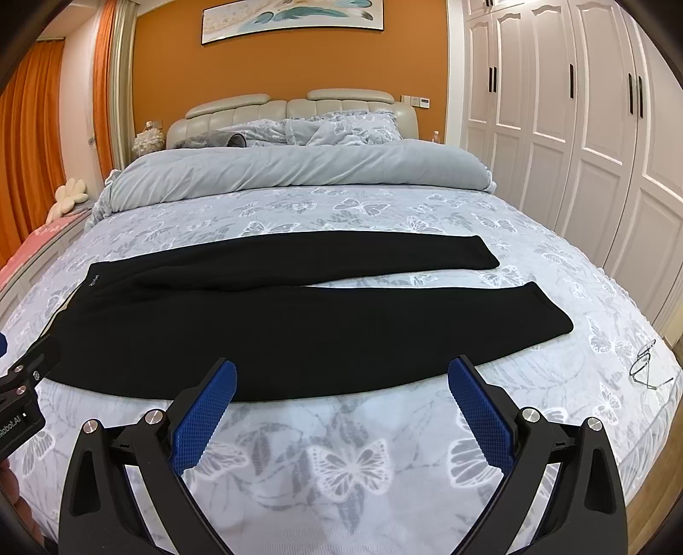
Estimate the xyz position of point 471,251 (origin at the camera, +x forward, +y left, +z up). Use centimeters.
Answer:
(47.5, -25.3, 7.0)

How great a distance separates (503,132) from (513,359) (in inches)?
74.42

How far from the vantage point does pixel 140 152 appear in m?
1.437

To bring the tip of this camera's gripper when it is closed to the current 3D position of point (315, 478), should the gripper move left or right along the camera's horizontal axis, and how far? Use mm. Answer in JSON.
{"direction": "left", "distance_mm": 24}

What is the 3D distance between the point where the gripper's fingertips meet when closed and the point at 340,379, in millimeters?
138

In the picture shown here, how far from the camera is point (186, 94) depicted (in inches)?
55.60

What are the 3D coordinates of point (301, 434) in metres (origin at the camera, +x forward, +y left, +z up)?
(0.211, 0.038, -0.133)

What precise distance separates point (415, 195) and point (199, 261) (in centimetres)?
66.5

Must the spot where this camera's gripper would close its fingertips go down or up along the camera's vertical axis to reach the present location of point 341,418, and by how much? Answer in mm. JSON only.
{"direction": "down", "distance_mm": 86}

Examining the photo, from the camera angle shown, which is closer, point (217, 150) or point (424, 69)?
point (217, 150)

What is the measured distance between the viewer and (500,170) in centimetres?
154.7

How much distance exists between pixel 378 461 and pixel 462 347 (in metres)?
0.163

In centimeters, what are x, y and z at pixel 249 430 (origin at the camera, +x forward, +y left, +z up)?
(21.0, 8.7, -13.3)

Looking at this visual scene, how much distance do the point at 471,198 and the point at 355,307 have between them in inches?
28.47

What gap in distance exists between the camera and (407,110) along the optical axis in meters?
1.594

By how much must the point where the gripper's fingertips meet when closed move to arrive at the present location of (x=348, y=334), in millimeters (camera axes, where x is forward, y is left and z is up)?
(175, -6, -18)

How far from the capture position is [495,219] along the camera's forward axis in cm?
66.3

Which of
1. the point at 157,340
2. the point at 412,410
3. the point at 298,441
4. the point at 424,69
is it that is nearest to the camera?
the point at 298,441

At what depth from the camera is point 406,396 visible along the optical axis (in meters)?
0.243

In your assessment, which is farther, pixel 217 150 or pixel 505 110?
pixel 505 110

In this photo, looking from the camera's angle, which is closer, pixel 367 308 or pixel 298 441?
pixel 298 441

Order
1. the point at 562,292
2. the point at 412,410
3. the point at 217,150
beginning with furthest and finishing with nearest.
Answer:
the point at 217,150 → the point at 562,292 → the point at 412,410

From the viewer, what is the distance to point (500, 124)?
4.606ft

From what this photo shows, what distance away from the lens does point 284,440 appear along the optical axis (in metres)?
0.205

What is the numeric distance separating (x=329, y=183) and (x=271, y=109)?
1145 millimetres

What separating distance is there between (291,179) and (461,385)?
911mm

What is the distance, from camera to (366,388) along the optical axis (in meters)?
0.249
